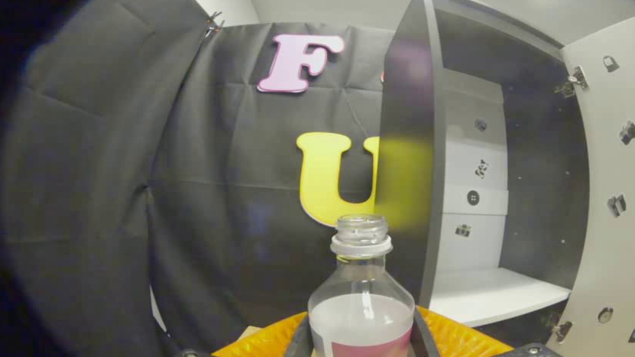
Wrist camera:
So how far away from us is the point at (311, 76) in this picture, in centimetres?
82.2 centimetres
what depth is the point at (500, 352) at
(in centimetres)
5.6 centimetres
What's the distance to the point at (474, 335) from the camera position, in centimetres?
7.6 centimetres
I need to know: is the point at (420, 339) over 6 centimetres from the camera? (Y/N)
Y
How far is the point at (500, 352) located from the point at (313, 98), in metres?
0.851 metres
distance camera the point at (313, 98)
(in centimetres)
80.3 centimetres
